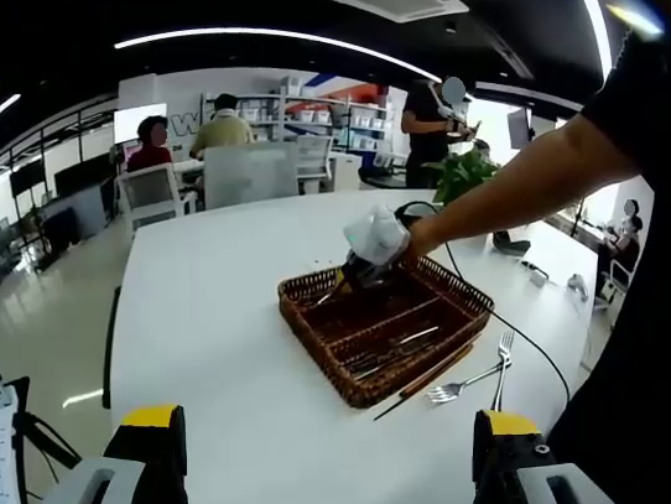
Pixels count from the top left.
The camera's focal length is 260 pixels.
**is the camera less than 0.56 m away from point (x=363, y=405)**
Yes.

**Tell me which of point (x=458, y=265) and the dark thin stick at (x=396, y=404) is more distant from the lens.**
Point (x=458, y=265).

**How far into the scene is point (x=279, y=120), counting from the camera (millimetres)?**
Roughly 4692 mm.

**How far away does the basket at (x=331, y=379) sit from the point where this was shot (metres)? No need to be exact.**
Roughly 0.32 m.

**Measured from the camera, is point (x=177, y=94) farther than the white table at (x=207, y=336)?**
Yes.

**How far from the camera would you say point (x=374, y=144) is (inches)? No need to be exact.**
Roughly 215 in.

